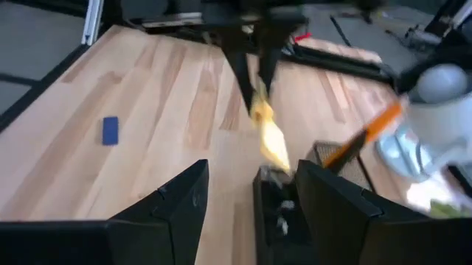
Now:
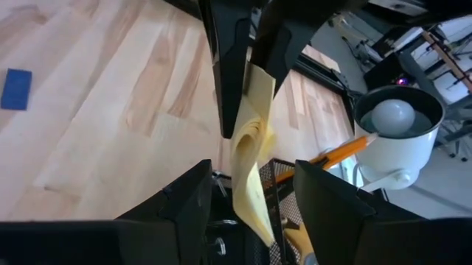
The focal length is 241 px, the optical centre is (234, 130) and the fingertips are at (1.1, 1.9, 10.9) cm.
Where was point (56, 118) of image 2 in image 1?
[138, 147]
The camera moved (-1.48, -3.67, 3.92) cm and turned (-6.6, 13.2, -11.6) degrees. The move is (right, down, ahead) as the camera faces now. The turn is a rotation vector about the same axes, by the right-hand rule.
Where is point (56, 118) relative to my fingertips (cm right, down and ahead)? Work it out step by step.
Same point in image 1: (138, 147)
Lens distortion: small
Corrected for the turn = (138, 147) rotated by (6.6, -13.2, 11.6) degrees = (67, 91)
Disparity in y = 91 - 118 = -27 px
Pixels from centre = 91 - 130 = -39 px
Depth = (focal length * move down - pixels from centre * move ahead) / disparity = (241 * (-3.67) - (-39) * 3.92) / (-27) = (-884.47 - (-152.88)) / (-27) = -731.59 / (-27) = 27.1 cm
Right of the camera ≈ -20.3 cm
Down from the camera ≈ -1.3 cm
From the fingertips = (right, down, depth) - fingertips = (-20.3, -1.3, 27.1) - (1.1, 1.9, 10.9) = (-21.4, -3.2, 16.2) cm
If I closed now, would that point be between the fingertips? no
